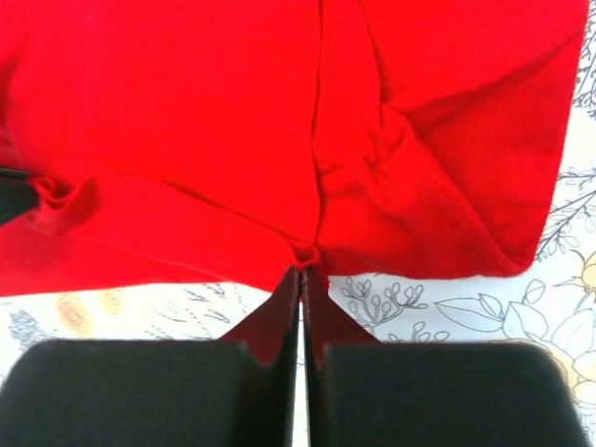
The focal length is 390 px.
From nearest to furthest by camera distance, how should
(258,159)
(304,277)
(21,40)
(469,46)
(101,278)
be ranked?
1. (469,46)
2. (304,277)
3. (258,159)
4. (21,40)
5. (101,278)

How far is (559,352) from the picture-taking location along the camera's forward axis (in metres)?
0.143

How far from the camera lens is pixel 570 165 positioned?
122 mm

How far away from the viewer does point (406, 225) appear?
0.421 ft

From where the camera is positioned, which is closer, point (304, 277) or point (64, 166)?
point (304, 277)

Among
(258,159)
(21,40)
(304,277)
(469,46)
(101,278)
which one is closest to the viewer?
(469,46)

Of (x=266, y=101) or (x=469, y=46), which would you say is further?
(x=266, y=101)

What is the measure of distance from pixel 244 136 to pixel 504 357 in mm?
133

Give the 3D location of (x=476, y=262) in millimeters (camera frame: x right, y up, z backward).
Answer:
(59, -13, -126)

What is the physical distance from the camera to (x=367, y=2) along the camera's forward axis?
0.122 meters

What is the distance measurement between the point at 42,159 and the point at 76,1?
0.252 ft

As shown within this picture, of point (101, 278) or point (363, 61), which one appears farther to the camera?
point (101, 278)

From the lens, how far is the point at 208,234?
0.170 m

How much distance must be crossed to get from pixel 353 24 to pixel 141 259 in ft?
0.509

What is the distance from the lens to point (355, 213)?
14.2 centimetres

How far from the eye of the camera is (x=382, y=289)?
0.163 meters

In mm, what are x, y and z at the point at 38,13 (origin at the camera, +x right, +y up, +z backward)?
(-114, 93, -171)

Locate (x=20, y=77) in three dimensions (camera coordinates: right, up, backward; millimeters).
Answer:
(-132, 69, -184)

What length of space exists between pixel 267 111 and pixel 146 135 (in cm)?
6.0

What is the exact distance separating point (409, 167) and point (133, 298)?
0.181m

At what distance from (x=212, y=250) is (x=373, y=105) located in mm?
92

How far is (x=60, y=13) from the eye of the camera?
0.167 metres

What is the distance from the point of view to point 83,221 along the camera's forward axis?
0.625 feet
